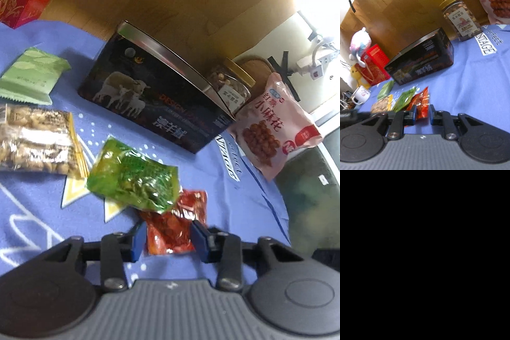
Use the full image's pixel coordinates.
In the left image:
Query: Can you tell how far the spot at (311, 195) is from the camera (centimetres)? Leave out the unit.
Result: 52.4
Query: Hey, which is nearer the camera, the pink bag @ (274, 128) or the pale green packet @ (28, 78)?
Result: pale green packet
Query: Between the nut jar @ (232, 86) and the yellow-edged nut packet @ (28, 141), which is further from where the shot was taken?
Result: nut jar
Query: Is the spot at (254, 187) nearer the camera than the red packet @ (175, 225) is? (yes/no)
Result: no
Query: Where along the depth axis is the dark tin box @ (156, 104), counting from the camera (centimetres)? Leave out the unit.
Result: 21.6
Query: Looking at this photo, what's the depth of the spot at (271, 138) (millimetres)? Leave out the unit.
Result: 448
